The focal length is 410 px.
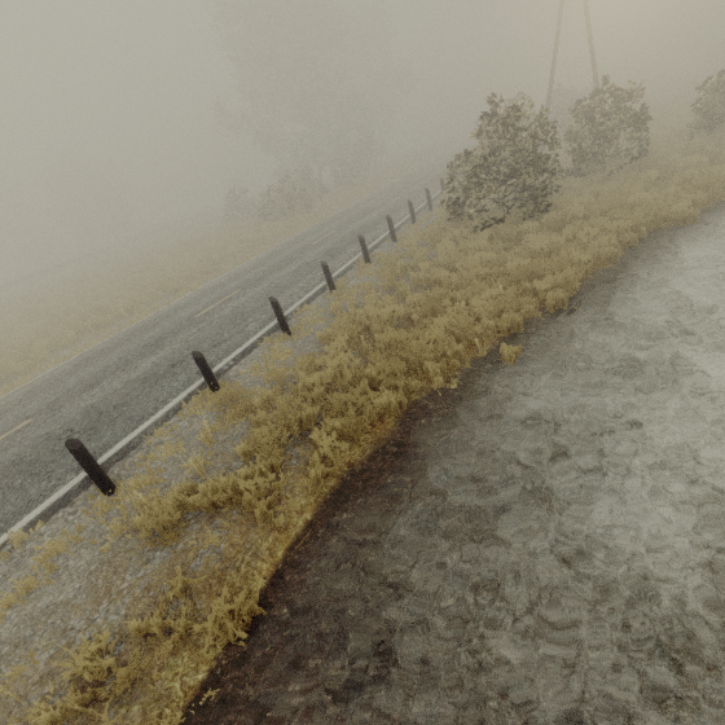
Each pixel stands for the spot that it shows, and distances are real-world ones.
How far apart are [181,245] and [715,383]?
34463mm

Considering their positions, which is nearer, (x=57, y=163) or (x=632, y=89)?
(x=632, y=89)

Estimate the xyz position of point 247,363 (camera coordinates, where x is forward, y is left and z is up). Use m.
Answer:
(9.69, 2.62, -0.02)

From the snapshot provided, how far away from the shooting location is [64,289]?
29840 millimetres

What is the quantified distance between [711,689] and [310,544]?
3.79m

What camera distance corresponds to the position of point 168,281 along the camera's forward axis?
19.0 m

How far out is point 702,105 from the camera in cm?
1608

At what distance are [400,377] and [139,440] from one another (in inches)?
194

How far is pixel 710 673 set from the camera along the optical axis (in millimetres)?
2979

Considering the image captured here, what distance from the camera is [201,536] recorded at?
5.33 m

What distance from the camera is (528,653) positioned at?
3.42 metres

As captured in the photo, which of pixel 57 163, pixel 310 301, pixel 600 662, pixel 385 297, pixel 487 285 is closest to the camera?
pixel 600 662

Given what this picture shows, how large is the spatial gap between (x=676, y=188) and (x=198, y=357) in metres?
13.6

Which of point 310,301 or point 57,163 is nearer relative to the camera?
point 310,301

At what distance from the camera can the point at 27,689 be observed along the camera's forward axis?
4.19 metres

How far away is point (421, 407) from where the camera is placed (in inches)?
264

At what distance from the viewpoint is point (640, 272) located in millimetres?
8734

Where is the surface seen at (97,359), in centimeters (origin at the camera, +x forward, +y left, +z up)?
(1247, 770, 9)

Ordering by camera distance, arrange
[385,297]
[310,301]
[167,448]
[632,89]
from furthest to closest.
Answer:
[632,89]
[310,301]
[385,297]
[167,448]

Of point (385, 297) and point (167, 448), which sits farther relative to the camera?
point (385, 297)

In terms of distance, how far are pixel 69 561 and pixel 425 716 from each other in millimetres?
4946
